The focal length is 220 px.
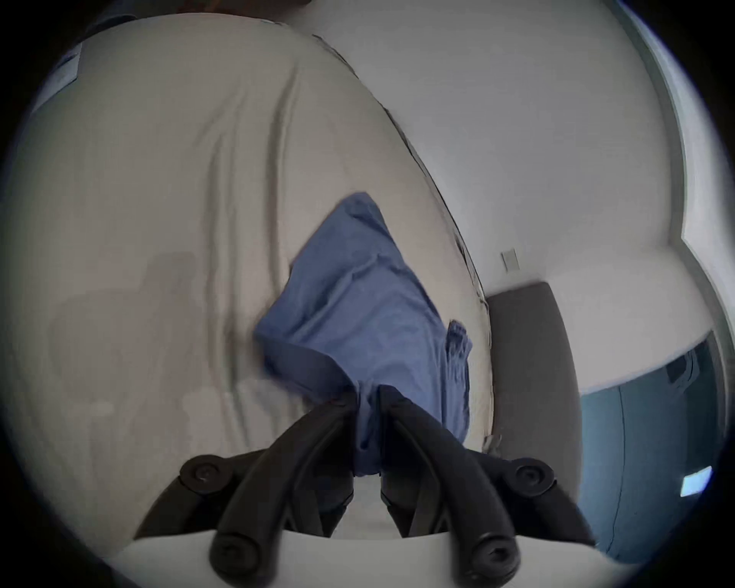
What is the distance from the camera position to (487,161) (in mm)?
888

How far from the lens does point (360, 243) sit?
33.8cm

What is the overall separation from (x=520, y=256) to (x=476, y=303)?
0.549 m

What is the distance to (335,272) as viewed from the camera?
274 millimetres

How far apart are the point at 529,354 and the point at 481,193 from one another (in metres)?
0.965

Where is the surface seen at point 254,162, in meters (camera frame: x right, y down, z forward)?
(-0.149, -0.175, 0.227)

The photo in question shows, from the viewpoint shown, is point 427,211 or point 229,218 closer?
point 229,218

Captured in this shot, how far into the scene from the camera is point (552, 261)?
3.699 feet

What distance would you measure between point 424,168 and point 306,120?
822 mm

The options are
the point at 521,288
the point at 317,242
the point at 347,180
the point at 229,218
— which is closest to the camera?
the point at 229,218

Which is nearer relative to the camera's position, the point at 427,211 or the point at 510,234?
the point at 427,211

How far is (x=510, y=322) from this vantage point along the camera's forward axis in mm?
1229

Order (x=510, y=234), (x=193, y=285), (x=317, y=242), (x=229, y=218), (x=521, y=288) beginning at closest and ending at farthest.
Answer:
(x=193, y=285) → (x=229, y=218) → (x=317, y=242) → (x=510, y=234) → (x=521, y=288)

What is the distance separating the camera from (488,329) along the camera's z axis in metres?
1.227

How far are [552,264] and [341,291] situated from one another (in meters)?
1.587

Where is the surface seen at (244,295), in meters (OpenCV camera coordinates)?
(-0.122, 0.001, 0.192)

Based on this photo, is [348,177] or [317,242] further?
[348,177]

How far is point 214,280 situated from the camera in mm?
171

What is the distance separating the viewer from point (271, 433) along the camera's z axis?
0.168 metres

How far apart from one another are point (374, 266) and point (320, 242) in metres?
0.102

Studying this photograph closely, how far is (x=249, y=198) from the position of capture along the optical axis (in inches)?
8.48

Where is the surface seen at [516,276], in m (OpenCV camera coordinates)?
(1.068, -0.132, 1.324)

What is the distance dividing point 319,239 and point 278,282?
0.289ft
